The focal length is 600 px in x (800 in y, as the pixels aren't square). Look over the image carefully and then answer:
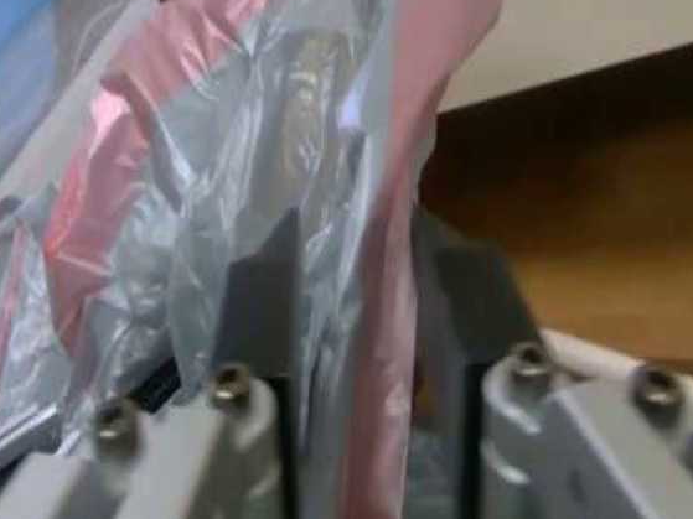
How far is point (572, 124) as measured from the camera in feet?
2.13

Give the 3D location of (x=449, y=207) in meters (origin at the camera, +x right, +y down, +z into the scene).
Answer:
(0.114, -0.045, 0.687)

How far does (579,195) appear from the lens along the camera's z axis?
1.962ft

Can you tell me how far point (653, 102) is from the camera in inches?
23.89

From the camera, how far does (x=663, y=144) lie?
57.5 centimetres

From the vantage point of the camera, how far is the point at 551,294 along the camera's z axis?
0.56m

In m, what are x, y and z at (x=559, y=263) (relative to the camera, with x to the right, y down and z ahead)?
(0.195, 0.001, 0.573)

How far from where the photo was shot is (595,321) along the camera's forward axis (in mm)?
525

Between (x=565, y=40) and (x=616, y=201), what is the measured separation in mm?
244

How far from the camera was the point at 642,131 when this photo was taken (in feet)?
1.96

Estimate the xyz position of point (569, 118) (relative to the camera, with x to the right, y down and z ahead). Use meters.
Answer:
(0.238, -0.114, 0.655)

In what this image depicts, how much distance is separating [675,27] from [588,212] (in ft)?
0.84

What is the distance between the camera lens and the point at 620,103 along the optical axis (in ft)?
2.06

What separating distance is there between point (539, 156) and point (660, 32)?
31.0 cm

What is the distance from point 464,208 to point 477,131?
3.60 inches

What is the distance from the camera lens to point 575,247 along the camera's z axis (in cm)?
57.0
